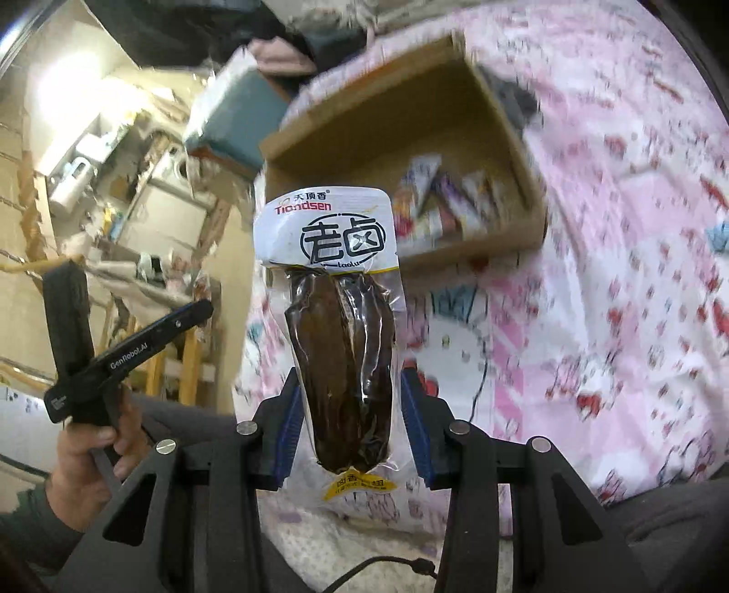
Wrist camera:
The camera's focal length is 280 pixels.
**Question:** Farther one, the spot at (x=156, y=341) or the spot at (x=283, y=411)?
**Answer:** The spot at (x=156, y=341), it's more distant.

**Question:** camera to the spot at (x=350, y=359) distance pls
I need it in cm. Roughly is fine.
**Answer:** 10 centimeters.

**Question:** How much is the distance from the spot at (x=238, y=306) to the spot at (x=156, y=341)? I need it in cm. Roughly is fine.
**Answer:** The distance is about 144 centimeters.

